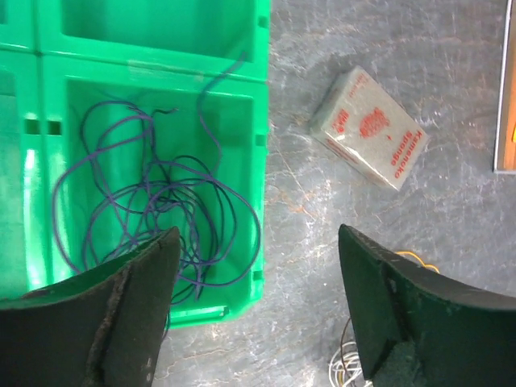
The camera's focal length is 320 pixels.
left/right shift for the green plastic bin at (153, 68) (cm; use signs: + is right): -5.6
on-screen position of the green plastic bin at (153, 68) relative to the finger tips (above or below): above
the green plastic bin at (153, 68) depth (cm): 16.9
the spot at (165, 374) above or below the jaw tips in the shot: below
